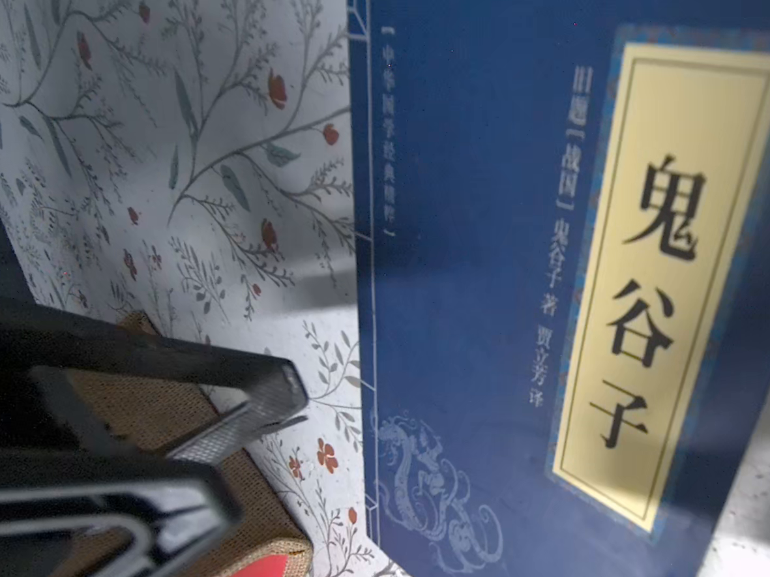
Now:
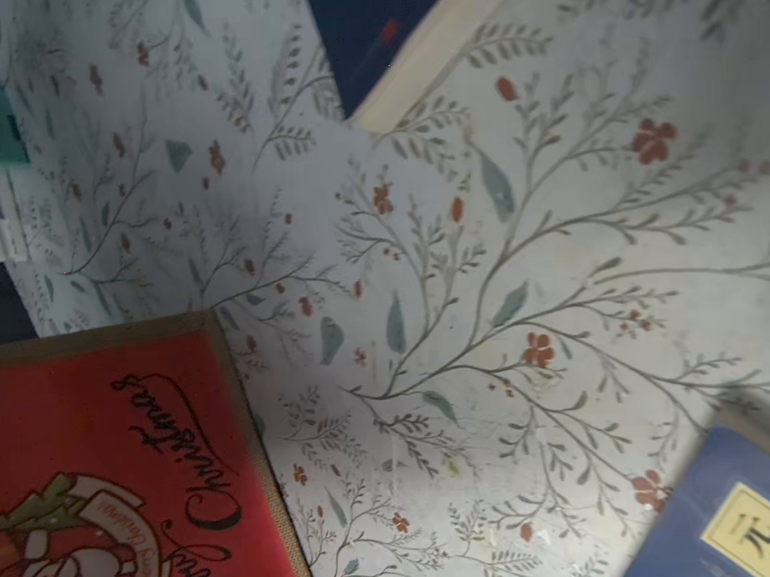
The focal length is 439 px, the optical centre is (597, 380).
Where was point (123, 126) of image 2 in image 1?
out of view
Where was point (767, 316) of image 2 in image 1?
out of view
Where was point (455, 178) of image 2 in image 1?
out of view
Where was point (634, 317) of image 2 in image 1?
out of view
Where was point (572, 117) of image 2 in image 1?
out of view
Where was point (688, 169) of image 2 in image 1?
out of view
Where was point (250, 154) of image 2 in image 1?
out of view
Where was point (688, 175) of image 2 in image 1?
out of view
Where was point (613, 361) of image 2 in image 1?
out of view
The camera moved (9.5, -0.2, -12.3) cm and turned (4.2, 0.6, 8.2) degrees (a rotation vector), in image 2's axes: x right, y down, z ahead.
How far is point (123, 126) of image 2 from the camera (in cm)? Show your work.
Match in image 1: out of view, so can't triangulate
Depth by eye ≈ 30.5 cm
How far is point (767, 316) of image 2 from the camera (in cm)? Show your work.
Match in image 1: out of view, so can't triangulate
Depth by eye ≈ 15.3 cm
